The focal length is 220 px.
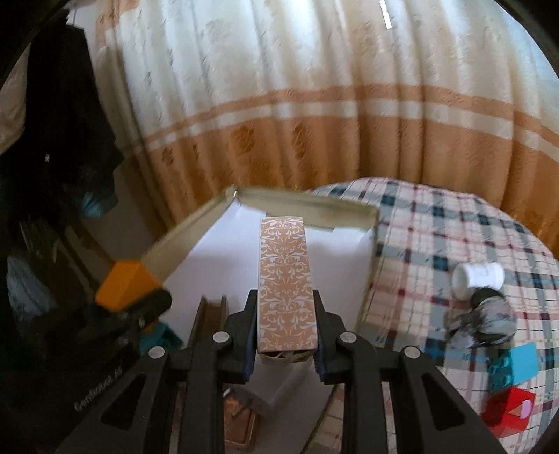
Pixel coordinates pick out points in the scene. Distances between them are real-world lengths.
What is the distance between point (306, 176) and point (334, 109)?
17.7cm

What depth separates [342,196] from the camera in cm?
31.8

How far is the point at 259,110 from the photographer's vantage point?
0.503 meters

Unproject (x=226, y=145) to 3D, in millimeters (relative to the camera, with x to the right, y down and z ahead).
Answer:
(-152, -261, 532)

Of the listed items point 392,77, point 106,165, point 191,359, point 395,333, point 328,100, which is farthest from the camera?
point 106,165

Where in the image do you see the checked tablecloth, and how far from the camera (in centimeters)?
[454,238], 21.2 centimeters

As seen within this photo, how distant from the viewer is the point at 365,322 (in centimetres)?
16.4

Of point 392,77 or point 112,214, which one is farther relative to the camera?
point 112,214

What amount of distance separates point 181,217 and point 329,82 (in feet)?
2.687

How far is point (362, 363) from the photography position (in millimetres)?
61

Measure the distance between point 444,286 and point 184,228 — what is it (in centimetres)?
28.7

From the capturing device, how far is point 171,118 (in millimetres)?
621

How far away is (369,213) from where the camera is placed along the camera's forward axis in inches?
8.33

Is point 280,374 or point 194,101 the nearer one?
point 280,374

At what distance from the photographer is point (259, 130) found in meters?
0.536

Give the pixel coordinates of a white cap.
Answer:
(479, 279)

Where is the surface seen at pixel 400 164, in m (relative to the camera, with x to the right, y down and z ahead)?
(0.235, -0.152, 0.362)

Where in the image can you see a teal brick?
[516,366]

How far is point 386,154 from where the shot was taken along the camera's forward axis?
36.7 cm

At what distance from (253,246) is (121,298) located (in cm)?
15.9
